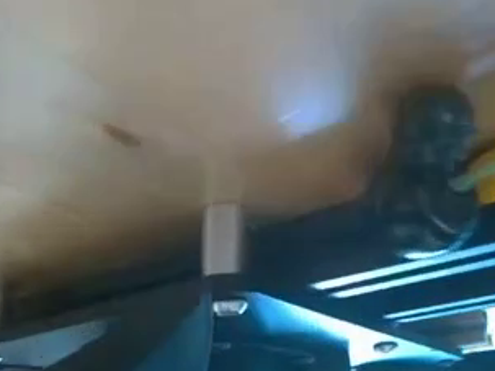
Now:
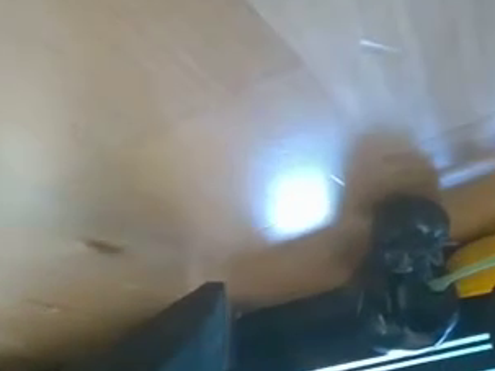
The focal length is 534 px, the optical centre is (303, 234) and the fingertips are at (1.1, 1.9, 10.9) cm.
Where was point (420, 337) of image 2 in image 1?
[439, 239]
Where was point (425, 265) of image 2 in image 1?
[448, 159]
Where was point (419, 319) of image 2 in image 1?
[439, 220]
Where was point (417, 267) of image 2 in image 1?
[439, 159]
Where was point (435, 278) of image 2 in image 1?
[458, 176]
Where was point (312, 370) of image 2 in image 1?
[328, 279]
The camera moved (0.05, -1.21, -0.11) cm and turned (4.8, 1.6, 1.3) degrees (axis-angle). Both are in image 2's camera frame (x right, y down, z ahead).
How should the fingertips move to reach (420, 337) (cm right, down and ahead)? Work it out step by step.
In image 1: (439, 239)
Lens distortion: small
Corrected for the turn = (439, 239) rotated by (-4.8, -1.6, -1.3) degrees = (424, 281)
Disparity in y = 281 - 337 = -56 px
Pixels from centre = 281 - 234 = 47 px
Depth = (focal length · move down - pixels from centre · move ahead) / disparity = (534 · (-1.21) - 47 · (-0.11)) / (-56) = (-646.14 - (-5.17)) / (-56) = -640.97 / (-56) = 11.4 cm
Right of the camera = (x - centre x) · depth / focal length = (420 - 303) · 11.4 / 534 = 2.5 cm
Down from the camera = (y - centre y) · depth / focal length = (337 - 234) · 11.4 / 534 = 2.2 cm
Offset = (right, down, depth) - fingertips = (2.5, 2.2, 11.4) - (1.1, 1.9, 10.9) = (1.4, 0.3, 0.5) cm
If I closed now, would that point be between the fingertips? yes
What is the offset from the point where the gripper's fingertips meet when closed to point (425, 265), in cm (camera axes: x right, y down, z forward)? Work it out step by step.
In image 1: (448, 159)
Lens distortion: small
Corrected for the turn = (448, 159) rotated by (-4.8, -1.6, -1.3) degrees = (430, 202)
Disparity in y = 202 - 265 = -63 px
Pixels from centre = 202 - 234 = -32 px
Depth = (focal length · move down - pixels from centre · move ahead) / disparity = (534 · (-1.21) - (-32) · (-0.11)) / (-63) = (-646.14 - 3.52) / (-63) = -649.66 / (-63) = 10.3 cm
Right of the camera = (x - centre x) · depth / focal length = (425 - 303) · 10.3 / 534 = 2.4 cm
Down from the camera = (y - centre y) · depth / focal length = (265 - 234) · 10.3 / 534 = 0.6 cm
Offset = (right, down, depth) - fingertips = (2.4, 0.6, 10.3) - (1.1, 1.9, 10.9) = (1.3, -1.3, -0.6) cm
If I closed now, would that point be between the fingertips? maybe
